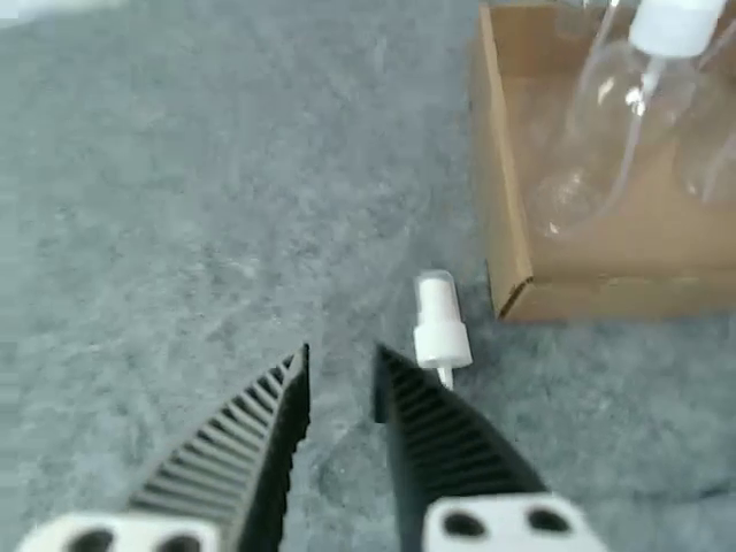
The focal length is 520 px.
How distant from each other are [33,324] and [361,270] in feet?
0.51

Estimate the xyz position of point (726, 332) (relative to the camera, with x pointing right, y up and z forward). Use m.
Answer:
(0.145, -0.021, 0.210)

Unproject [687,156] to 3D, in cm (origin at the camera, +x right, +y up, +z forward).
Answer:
(14.9, 5.8, 24.2)

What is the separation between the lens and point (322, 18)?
0.29 m

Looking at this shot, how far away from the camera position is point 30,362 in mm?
236

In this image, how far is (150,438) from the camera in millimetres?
220

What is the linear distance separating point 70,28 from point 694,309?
36.4cm

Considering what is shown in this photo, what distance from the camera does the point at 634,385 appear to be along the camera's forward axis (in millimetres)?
207

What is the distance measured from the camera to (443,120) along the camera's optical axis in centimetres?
26.0

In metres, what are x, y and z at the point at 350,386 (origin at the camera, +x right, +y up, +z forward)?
(-0.007, -0.045, 0.218)

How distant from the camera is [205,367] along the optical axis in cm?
22.7

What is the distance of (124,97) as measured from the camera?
285 mm

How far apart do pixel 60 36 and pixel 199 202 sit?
15.7 cm

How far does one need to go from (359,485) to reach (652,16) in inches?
7.32

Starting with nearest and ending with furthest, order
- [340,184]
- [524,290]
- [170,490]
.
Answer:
[170,490]
[524,290]
[340,184]

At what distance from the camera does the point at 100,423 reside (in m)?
0.22

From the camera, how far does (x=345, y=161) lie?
0.26 m

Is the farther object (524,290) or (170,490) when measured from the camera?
(524,290)

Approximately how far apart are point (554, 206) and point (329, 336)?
11.9 centimetres

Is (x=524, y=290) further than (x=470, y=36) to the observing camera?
No

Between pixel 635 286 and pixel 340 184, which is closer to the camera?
pixel 635 286

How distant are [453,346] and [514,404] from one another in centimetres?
3.7

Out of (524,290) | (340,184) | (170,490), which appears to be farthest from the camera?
(340,184)
